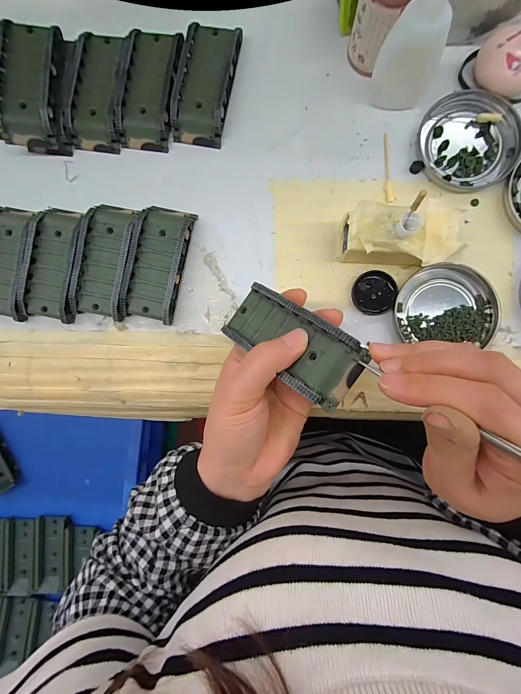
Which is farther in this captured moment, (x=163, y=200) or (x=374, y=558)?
(x=163, y=200)

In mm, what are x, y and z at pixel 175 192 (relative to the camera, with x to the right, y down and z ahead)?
(-76, -139, 278)

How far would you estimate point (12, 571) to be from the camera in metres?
0.437

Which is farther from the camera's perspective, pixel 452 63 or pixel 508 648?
pixel 452 63

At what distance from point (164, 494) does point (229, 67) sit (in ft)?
1.114

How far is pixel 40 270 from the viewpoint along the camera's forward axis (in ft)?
0.881

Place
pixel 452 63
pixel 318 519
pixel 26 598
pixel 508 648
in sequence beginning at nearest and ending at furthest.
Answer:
pixel 508 648
pixel 318 519
pixel 452 63
pixel 26 598

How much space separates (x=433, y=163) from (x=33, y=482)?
629 millimetres

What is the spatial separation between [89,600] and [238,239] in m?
0.305

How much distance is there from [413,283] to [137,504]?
276mm

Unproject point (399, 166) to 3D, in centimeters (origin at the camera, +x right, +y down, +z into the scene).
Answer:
(11.7, -15.2, 25.9)

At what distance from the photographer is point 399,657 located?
5.56 inches

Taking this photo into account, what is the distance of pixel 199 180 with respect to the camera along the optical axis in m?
0.273

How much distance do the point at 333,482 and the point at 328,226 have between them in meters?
0.220

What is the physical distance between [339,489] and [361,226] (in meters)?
0.205

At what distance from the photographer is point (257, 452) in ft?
0.642

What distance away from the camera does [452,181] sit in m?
0.257

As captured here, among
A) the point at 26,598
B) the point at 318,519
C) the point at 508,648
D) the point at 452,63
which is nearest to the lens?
the point at 508,648

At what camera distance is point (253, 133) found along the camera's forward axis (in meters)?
0.270

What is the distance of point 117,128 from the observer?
0.865 feet

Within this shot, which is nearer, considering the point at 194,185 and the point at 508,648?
the point at 508,648

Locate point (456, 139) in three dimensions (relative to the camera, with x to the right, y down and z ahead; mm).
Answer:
(163, -173, 256)

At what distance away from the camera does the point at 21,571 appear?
1.433 feet
